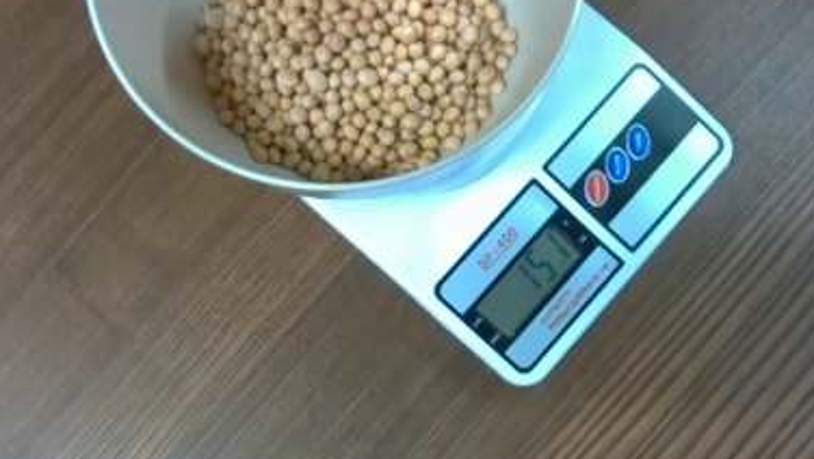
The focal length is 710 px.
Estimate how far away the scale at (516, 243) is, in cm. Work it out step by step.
True size ≈ 15.0 cm
Edge pixels: (415, 298), (639, 48)
Apparent size = √((639 - 415)² + (298 - 48)²) = 336 px
Distance = focal length · true size / apparent size = 710 · 15.0 / 336 = 31.7 cm
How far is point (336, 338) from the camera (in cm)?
32.0
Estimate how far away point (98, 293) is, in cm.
32.1
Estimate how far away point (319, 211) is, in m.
0.30
